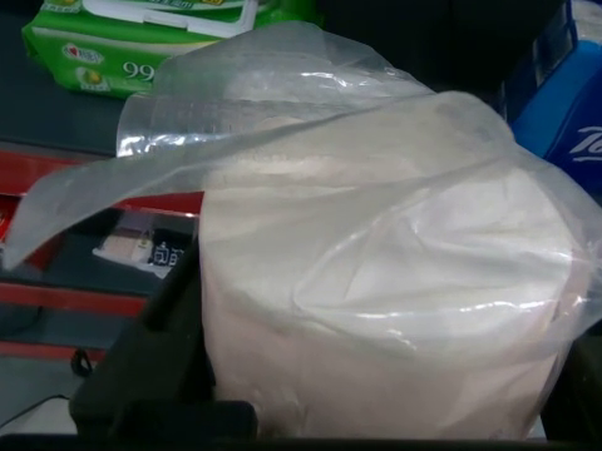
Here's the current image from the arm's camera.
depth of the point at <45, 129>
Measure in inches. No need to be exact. About 14 in.
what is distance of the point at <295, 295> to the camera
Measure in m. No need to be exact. About 0.07 m.
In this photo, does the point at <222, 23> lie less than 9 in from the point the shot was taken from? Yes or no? No.
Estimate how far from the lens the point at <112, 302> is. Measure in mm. About 736 mm.
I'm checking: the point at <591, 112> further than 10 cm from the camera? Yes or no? Yes.
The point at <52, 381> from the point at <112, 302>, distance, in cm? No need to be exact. About 55 cm.
